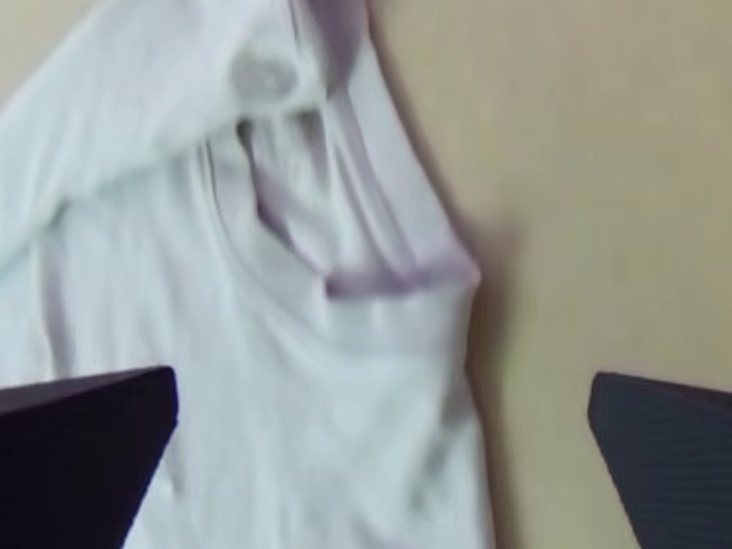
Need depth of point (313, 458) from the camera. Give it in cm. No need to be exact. 26
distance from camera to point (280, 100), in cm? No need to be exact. 26
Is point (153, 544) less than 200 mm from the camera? No
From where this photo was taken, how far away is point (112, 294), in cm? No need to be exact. 31
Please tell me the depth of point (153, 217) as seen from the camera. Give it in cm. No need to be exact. 30
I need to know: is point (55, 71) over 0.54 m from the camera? No
